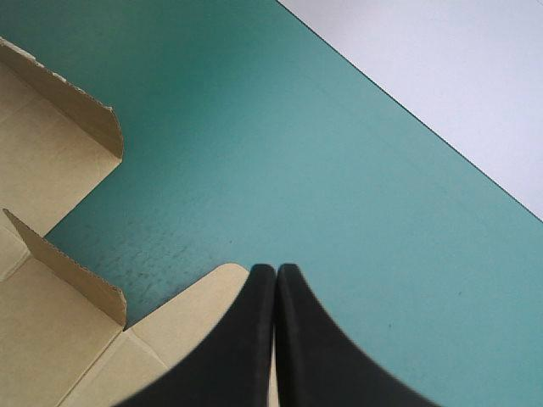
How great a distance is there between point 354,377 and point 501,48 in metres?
0.574

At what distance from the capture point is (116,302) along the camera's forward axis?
291 millimetres

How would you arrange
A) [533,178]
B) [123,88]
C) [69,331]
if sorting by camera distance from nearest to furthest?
1. [69,331]
2. [123,88]
3. [533,178]

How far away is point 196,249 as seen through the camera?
1.209ft

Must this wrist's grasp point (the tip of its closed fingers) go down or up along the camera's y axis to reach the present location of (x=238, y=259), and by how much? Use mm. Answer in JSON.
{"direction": "down", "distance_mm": 36}

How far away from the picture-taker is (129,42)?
408mm

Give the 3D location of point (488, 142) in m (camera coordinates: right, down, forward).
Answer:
(0.249, -0.047, 0.484)

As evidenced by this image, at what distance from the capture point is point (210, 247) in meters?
0.373

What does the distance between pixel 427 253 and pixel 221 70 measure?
0.914 feet

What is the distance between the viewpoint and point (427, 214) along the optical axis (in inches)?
17.29

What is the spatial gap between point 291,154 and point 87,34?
225 mm

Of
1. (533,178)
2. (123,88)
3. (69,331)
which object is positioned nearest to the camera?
(69,331)

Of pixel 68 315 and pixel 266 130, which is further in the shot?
pixel 266 130

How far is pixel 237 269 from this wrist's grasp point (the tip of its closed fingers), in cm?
25.6

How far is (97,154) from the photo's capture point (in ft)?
1.213

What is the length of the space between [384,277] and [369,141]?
142mm

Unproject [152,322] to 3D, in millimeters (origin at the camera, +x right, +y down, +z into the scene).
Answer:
(-96, 113, 342)

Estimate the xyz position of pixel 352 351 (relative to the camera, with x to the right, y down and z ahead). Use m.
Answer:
(0.015, 0.031, 0.077)

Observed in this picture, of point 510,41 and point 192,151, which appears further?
point 510,41

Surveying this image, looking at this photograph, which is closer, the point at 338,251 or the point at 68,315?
the point at 68,315

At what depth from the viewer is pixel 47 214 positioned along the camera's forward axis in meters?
0.345

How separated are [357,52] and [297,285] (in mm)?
417

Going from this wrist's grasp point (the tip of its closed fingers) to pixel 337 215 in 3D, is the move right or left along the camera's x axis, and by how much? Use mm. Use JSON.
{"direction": "right", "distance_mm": 64}

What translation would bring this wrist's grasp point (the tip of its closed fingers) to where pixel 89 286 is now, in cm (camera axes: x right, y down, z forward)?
(-13.0, 4.1, 17.9)

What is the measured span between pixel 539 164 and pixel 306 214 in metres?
0.297

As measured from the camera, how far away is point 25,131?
36.0cm

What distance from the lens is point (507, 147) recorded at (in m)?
0.490
